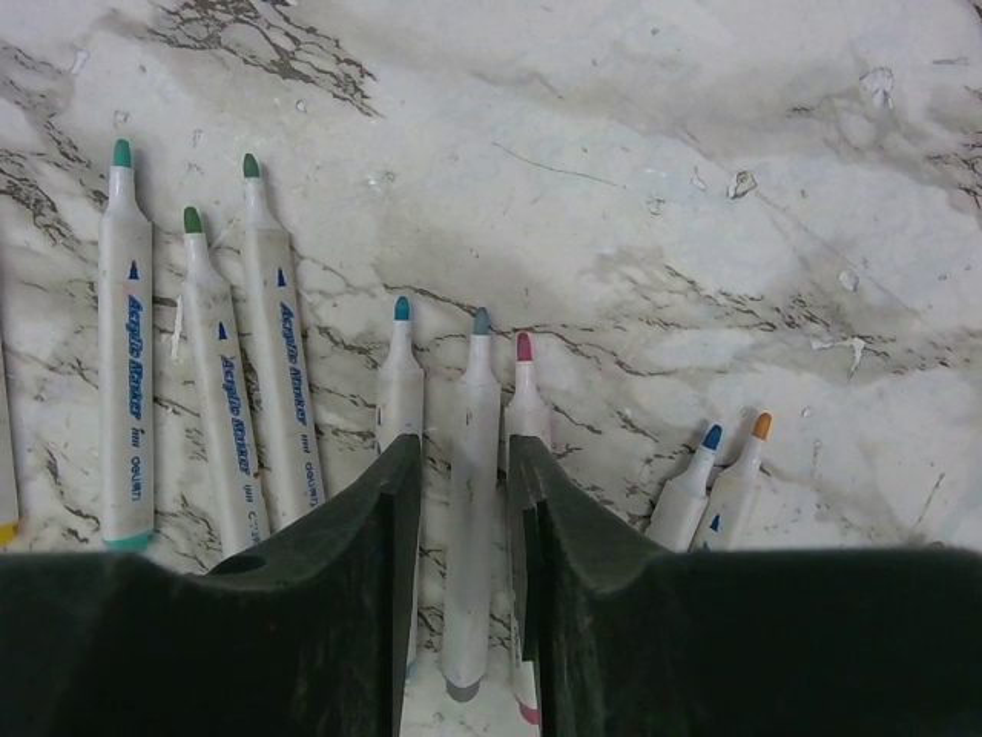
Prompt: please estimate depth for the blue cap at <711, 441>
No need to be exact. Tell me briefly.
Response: The blue cap at <711, 441> sits 169 mm from the camera.

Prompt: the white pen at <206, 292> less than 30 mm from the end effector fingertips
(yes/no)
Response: No.

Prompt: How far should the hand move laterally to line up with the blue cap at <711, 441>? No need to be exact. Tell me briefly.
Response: Laterally, the blue cap at <711, 441> lies away from the gripper tips by 68 mm right.

